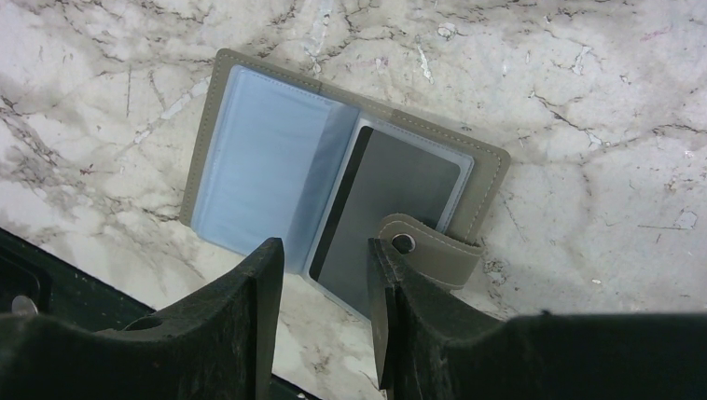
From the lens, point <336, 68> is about 20.7 cm away.
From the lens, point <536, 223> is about 18.8 cm away.
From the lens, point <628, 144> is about 17.2 cm away.
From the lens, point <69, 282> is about 30.0 cm away.
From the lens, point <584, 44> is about 17.1 cm away.
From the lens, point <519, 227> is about 19.1 cm away.
